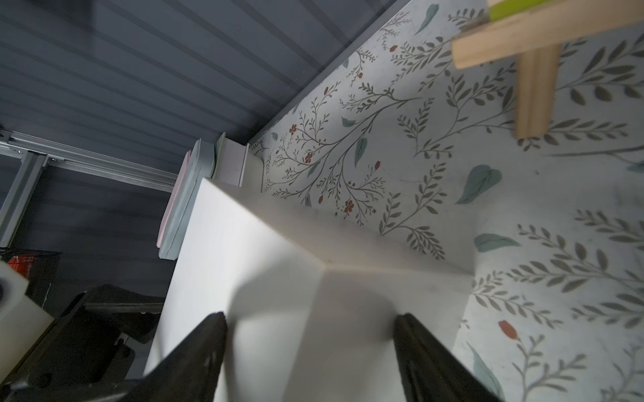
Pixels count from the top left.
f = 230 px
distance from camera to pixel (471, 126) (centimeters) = 18
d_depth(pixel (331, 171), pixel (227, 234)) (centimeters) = 16
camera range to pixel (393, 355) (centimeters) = 10
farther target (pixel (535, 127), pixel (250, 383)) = pixel (535, 127)
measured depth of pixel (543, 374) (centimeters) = 12
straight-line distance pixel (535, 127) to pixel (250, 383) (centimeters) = 19
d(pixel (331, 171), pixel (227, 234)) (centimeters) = 18
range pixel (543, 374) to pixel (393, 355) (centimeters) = 9
